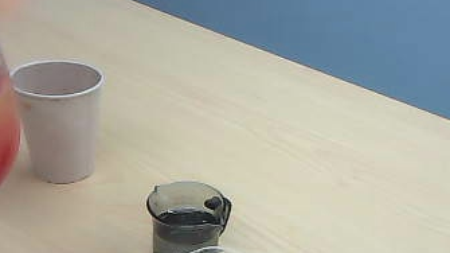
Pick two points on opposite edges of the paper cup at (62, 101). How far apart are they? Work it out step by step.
Real size ~ 11.2 cm
Endpoints: (53, 60), (80, 179)
Apparent size = sqrt((80 - 53)**2 + (179 - 60)**2) = 122 px
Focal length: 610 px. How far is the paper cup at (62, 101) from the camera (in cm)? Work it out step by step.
Distance = focal length * real size / apparent size = 610 * 11.2 / 122 = 56.0 cm
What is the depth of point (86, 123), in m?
0.541
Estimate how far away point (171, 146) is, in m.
0.643
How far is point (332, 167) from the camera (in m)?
0.648
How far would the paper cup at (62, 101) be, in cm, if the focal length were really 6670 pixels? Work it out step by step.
Distance = focal length * real size / apparent size = 6670 * 11.2 / 122 = 612.3 cm
